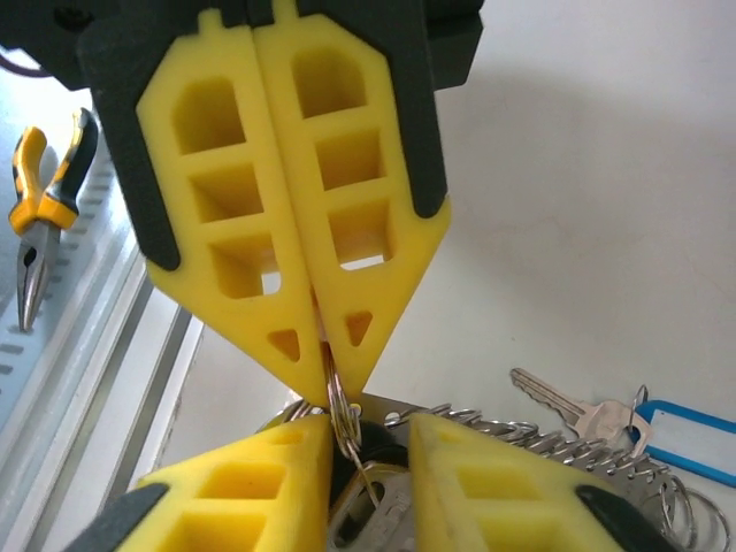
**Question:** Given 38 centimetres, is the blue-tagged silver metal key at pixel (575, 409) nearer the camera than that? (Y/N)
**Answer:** Y

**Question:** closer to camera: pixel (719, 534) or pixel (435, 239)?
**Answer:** pixel (435, 239)

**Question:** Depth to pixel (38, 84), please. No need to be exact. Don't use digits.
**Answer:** thirty-six centimetres

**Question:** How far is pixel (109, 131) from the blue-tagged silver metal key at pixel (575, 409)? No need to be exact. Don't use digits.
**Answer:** eighteen centimetres

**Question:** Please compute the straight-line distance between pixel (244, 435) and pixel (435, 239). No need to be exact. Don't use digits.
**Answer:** sixteen centimetres

